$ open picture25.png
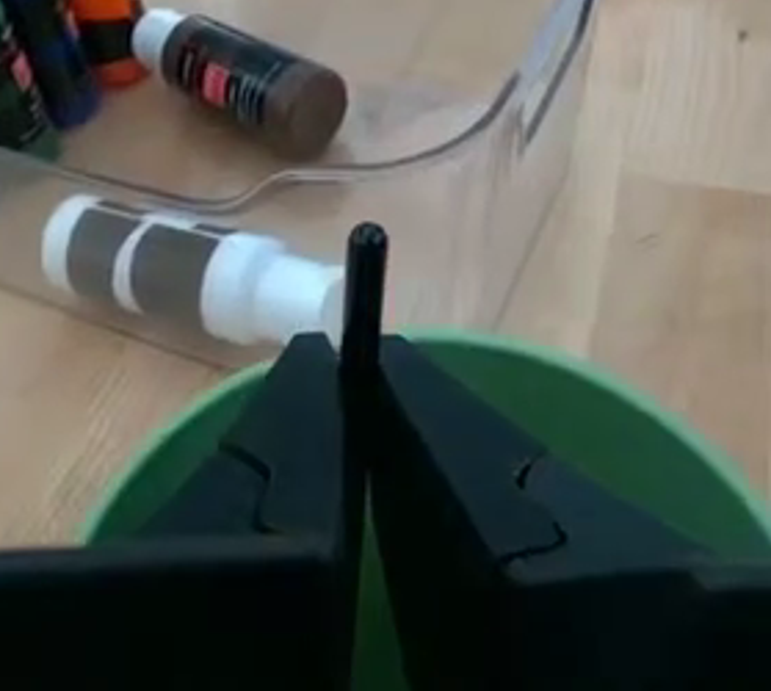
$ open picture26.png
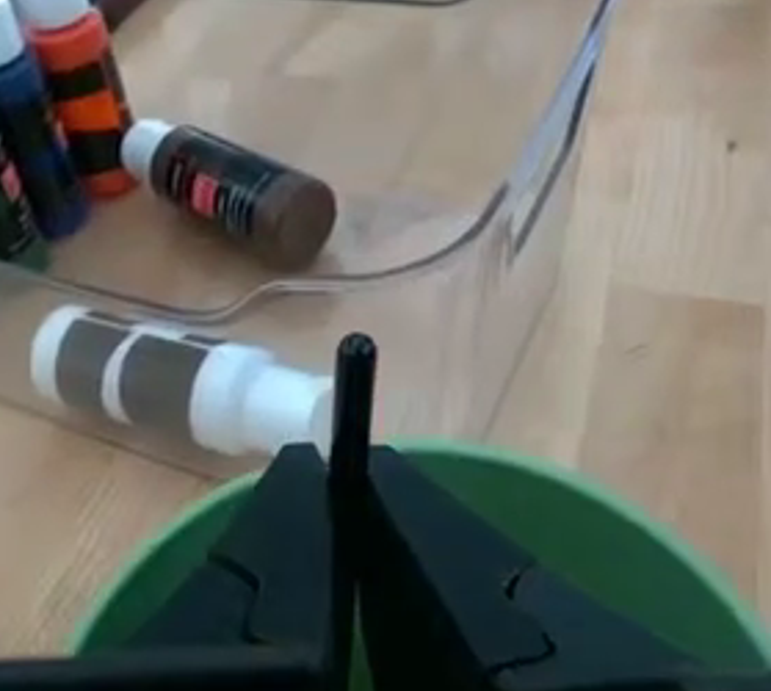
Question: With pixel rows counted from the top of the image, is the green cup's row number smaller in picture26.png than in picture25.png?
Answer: no

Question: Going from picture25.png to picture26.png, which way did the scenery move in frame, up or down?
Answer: down

